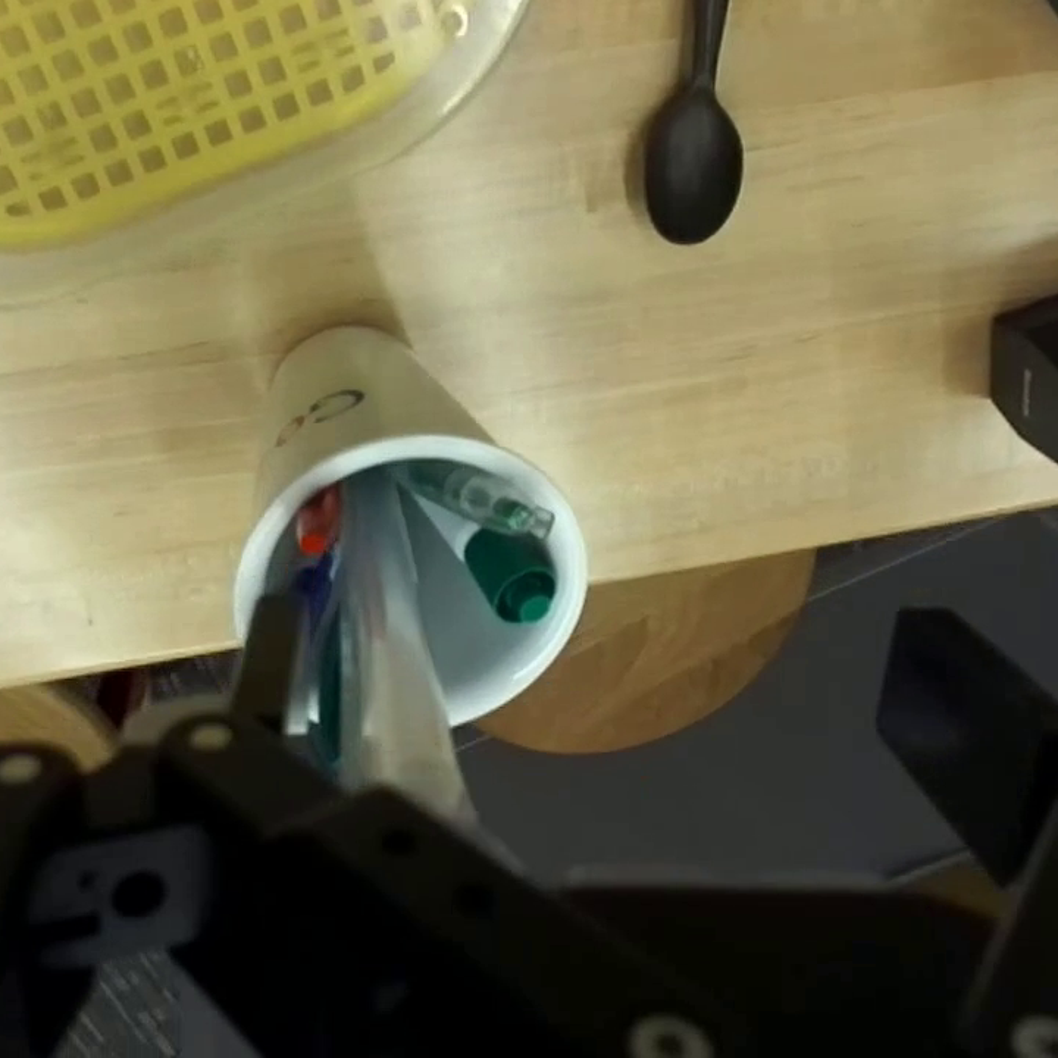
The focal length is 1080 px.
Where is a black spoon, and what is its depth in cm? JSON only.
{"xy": [695, 149], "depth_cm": 35.4}
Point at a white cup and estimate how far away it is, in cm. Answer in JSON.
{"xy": [363, 413], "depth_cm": 27.9}
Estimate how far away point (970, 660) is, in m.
0.140
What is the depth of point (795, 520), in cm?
45.0
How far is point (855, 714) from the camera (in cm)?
119.3
